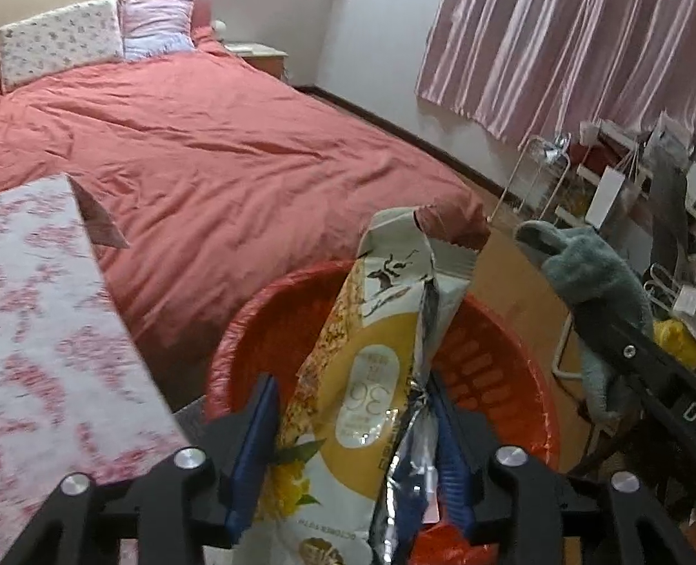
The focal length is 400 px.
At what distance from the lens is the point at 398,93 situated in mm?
2539

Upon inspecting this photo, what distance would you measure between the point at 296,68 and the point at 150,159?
225.0 cm

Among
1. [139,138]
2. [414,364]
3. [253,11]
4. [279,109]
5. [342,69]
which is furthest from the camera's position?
[342,69]

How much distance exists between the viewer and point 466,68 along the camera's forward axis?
6.875ft

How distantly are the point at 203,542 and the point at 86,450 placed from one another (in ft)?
0.571

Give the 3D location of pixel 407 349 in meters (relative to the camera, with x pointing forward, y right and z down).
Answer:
(0.106, 0.016, 0.018)

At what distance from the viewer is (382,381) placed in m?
0.101

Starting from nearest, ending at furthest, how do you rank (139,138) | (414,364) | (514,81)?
1. (414,364)
2. (139,138)
3. (514,81)

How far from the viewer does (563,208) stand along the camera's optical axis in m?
1.766

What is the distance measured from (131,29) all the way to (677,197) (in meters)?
2.409

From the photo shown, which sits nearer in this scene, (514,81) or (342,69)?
(514,81)

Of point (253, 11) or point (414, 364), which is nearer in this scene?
point (414, 364)

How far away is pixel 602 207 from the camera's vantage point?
1.452 m

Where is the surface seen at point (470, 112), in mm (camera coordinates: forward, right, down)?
(2217, 754, -1054)

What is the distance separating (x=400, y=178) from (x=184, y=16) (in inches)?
67.26

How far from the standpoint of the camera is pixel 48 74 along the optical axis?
4.052ft

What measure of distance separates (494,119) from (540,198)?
0.538 m

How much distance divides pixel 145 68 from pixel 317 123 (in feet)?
3.133

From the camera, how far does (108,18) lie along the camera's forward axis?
4.485 feet

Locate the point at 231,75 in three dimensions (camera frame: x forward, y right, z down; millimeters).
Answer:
(1531, -517, -917)

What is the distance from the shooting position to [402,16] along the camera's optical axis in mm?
2256

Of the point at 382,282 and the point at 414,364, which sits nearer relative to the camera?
the point at 414,364

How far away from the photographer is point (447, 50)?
211.5 centimetres
